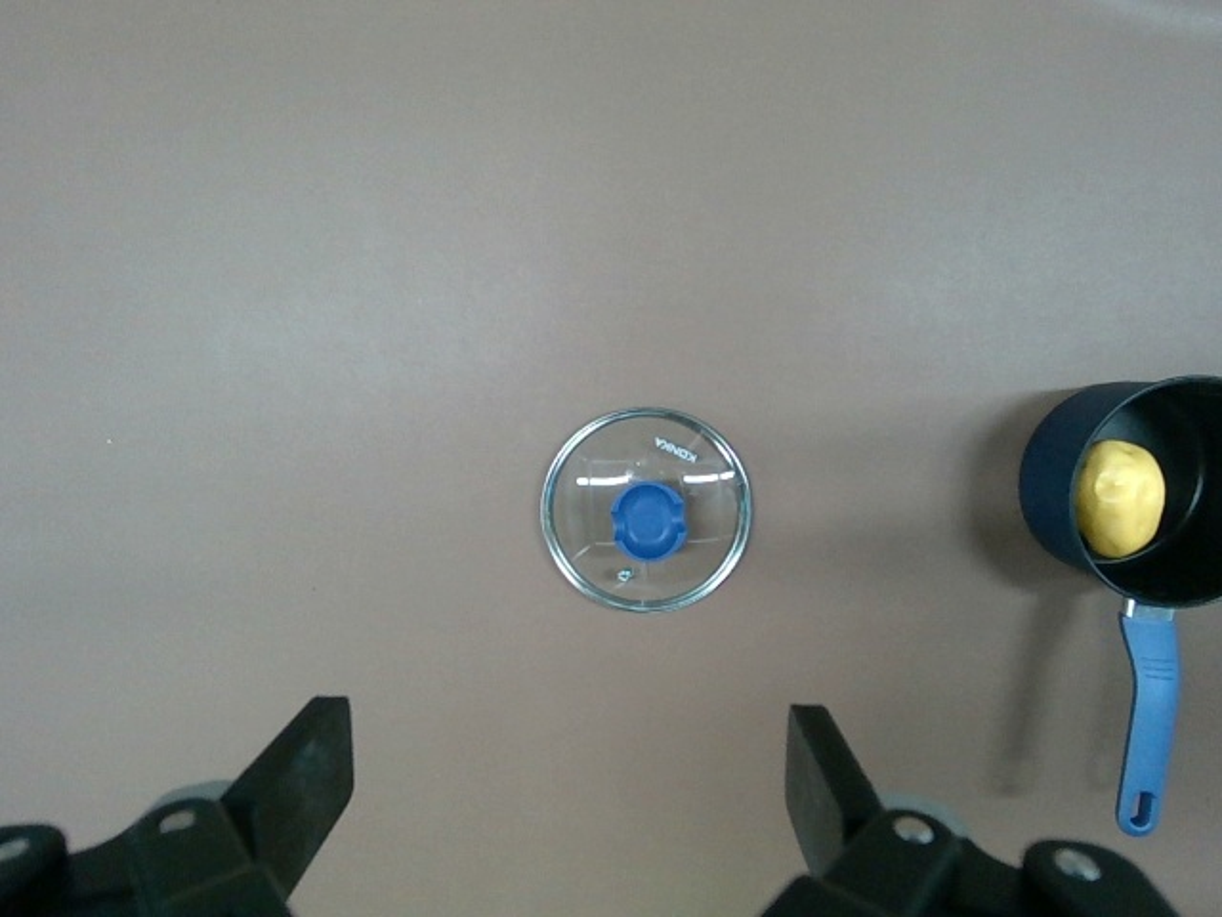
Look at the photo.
**Question:** how long is the potato actually, not in the image
**Answer:** Roughly 3.6 in.

**Question:** Quick one: is the lid under 10 in wide? Return a boolean.
**Answer:** True

**Question:** What is the true 3D distance from the potato at (1119,499) to the lid at (646,511)?
**Answer:** Roughly 14.0 in.

**Question:** open gripper how much for the potato?
**Answer:** Roughly 2.6 in.

